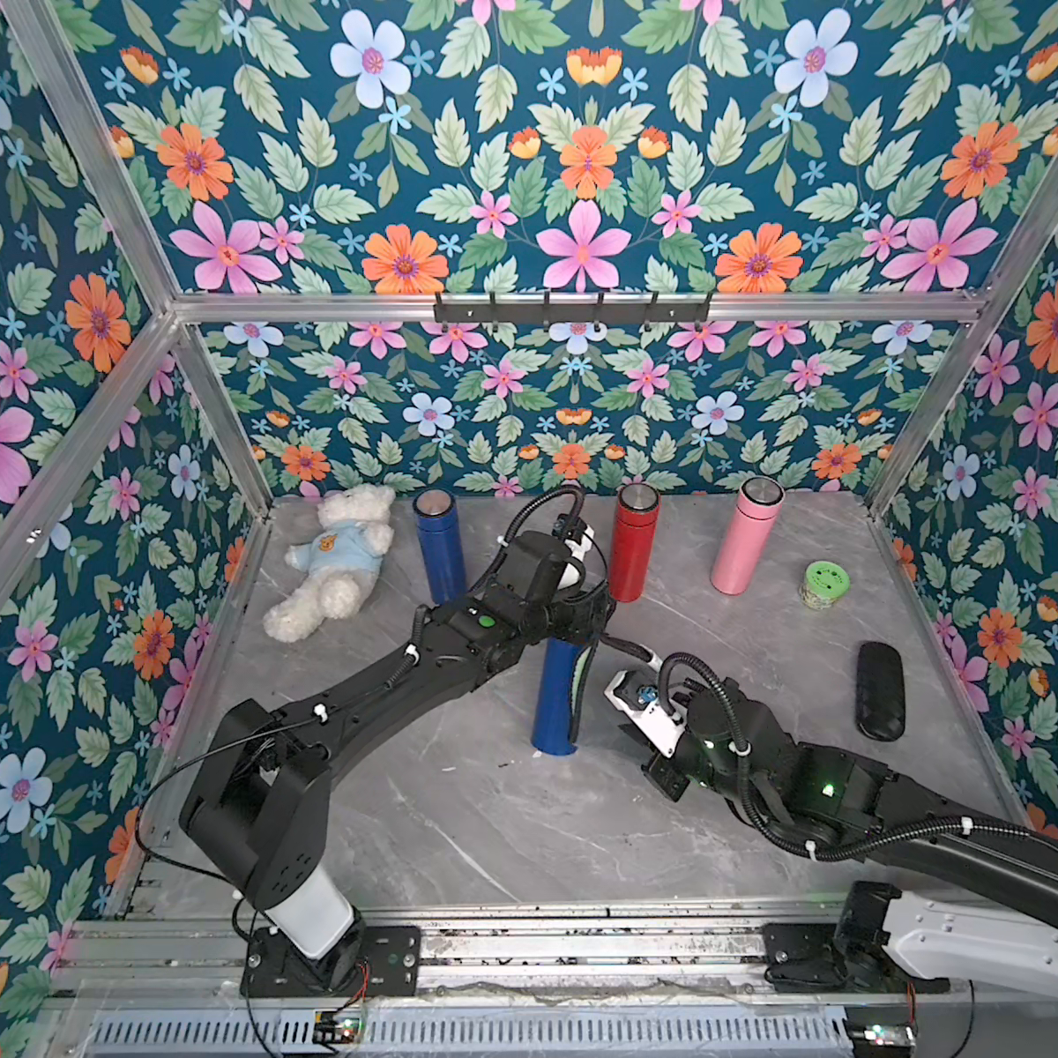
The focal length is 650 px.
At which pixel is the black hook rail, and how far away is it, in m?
(492, 313), 0.936 m
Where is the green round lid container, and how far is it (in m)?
(824, 582), 1.045 m
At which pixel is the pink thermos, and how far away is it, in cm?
(760, 498), 93.3 cm
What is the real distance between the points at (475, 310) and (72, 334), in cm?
50.5
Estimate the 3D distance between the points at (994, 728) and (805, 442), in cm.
54.6
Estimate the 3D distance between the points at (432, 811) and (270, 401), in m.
0.720
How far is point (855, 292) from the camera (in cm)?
94.7
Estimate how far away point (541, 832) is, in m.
0.850
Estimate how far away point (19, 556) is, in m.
0.664
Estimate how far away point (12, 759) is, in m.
0.704
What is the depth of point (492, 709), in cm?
96.0
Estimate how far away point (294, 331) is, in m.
0.991
